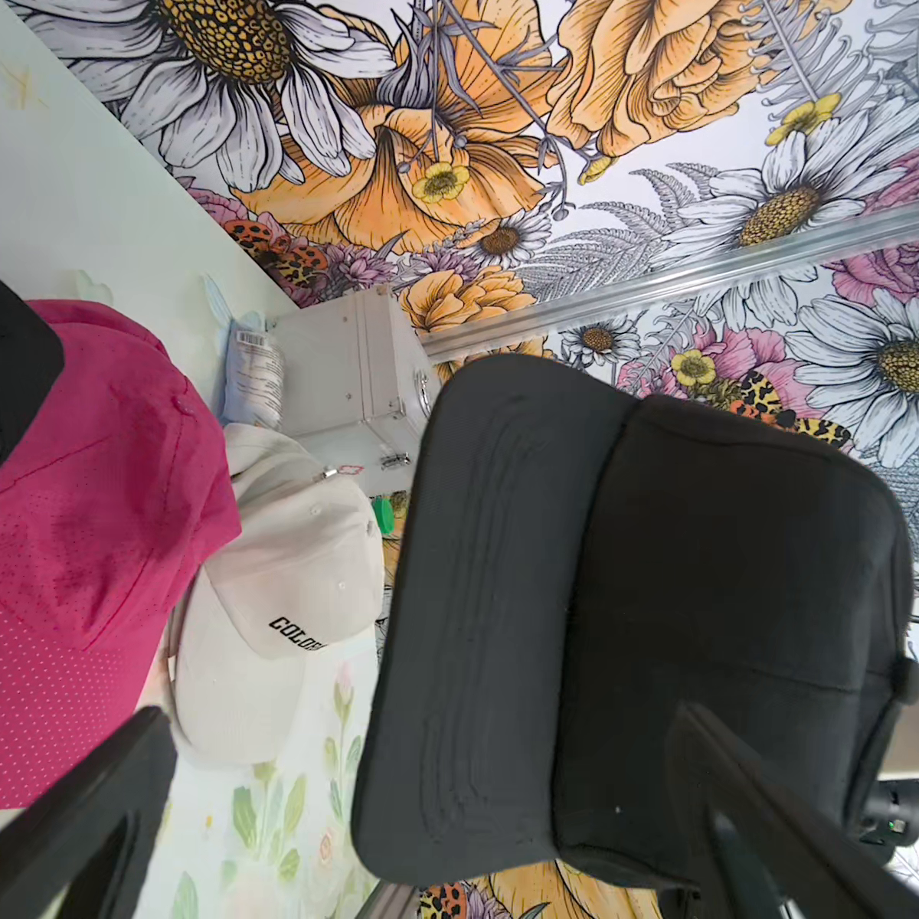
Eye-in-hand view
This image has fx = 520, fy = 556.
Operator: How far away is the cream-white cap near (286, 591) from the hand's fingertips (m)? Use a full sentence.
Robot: The cream-white cap near (286, 591) is located 0.344m from the end effector's fingertips.
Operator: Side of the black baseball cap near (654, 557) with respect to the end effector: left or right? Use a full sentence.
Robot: With the gripper as reference, the black baseball cap near (654, 557) sits to the right.
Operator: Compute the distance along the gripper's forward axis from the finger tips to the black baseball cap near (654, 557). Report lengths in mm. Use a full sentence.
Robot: Along the tool axis, the black baseball cap near (654, 557) sits beyond the tool tip by 95mm.
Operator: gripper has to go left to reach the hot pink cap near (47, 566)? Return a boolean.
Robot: True
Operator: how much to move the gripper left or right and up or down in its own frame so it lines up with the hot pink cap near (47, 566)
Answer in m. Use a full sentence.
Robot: To center the hot pink cap near (47, 566) on the tool axis, the gripper moves 0.188m to the left and 0.077m down.
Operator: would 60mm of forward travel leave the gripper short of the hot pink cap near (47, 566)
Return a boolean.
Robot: True
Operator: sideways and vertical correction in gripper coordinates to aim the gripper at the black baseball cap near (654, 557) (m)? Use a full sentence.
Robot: To center the black baseball cap near (654, 557) on the tool axis, the gripper moves 0.087m to the right and 0.037m down.
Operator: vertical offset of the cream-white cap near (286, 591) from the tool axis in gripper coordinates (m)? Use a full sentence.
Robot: The up/down offset of the cream-white cap near (286, 591) from the tool axis, in the gripper's frame, is 0.197m down.
